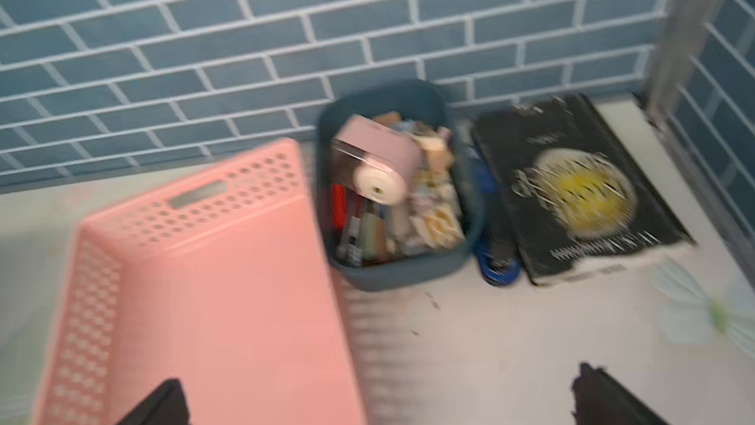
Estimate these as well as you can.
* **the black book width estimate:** 15 centimeters.
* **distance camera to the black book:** 41 centimeters.
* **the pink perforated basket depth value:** 45 centimeters.
